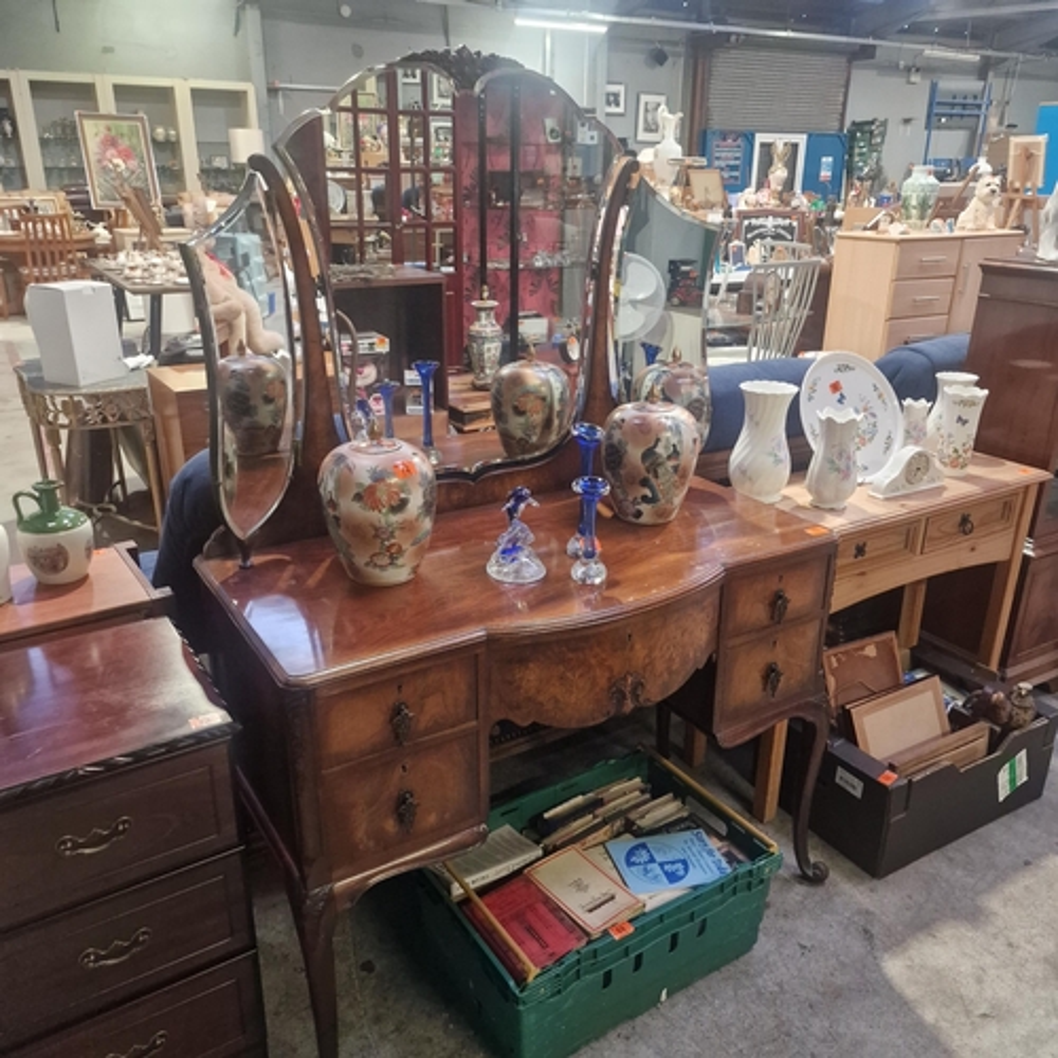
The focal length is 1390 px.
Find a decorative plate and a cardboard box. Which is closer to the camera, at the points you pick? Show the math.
Decorative plate: pixel (862, 400), depth ≈ 298.6 cm
Cardboard box: pixel (77, 331), depth ≈ 386.5 cm
Comparison: 298.6 < 386.5
Closer: decorative plate
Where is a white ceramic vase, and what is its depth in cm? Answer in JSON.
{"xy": [762, 441], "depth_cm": 266.9}
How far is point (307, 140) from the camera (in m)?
2.26
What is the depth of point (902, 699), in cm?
290.9
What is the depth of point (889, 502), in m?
2.89
